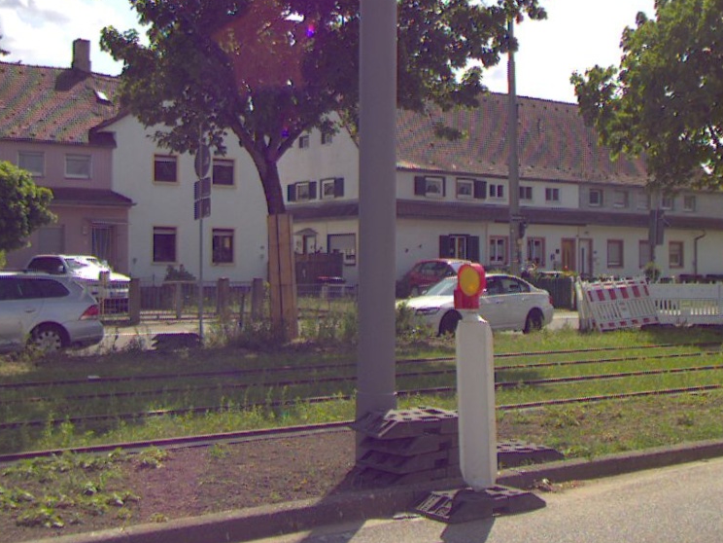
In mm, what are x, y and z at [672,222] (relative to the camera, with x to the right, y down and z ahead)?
(16858, -2655, 54529)

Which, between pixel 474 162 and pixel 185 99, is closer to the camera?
pixel 185 99

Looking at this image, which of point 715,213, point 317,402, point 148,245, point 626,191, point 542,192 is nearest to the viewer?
point 317,402

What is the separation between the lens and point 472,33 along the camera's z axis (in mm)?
18221

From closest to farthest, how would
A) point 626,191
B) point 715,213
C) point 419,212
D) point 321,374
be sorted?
point 321,374, point 419,212, point 626,191, point 715,213

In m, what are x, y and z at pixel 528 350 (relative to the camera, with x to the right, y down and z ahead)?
(2.71, 1.26, 16.41)

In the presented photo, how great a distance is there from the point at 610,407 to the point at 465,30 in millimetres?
10013

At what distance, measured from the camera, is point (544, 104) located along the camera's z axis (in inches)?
2124

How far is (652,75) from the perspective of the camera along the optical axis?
24571 mm

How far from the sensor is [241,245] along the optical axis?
37.7 meters

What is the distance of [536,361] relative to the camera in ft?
46.8

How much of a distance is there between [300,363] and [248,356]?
35.6 inches

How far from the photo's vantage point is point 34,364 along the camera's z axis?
41.8ft

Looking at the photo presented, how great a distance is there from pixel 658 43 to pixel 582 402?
17450 mm

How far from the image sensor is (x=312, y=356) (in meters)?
14.8

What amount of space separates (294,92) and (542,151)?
3580cm

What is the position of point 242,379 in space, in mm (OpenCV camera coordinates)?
(-1451, 1243, 11486)

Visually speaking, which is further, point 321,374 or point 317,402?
point 321,374

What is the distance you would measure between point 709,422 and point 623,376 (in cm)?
406

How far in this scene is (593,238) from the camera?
50542 millimetres

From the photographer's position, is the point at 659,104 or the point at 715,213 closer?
the point at 659,104

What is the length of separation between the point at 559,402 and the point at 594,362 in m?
4.49

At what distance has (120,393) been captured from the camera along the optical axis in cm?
1039
